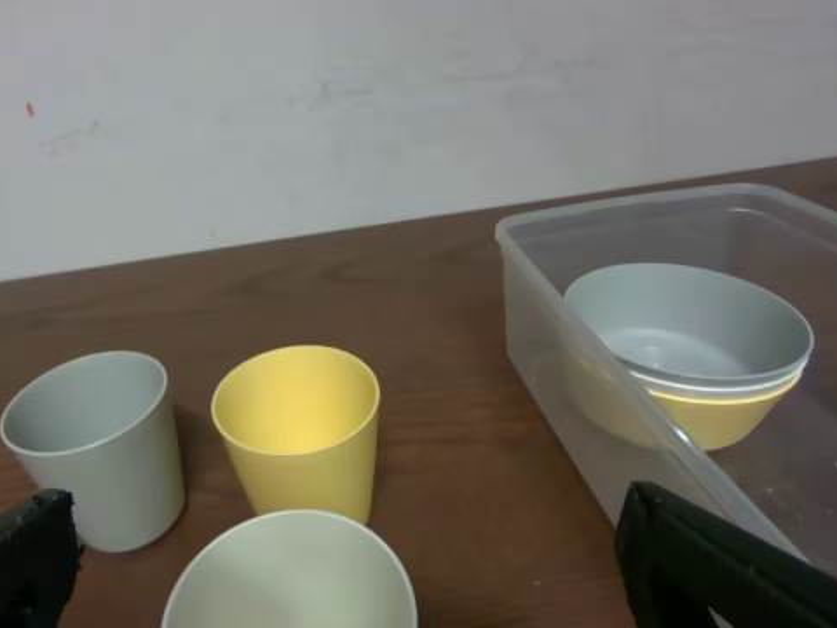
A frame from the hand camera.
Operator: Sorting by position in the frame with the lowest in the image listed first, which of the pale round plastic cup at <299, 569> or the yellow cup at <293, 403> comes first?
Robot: the pale round plastic cup
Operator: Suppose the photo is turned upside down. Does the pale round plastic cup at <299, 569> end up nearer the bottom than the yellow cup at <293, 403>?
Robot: no
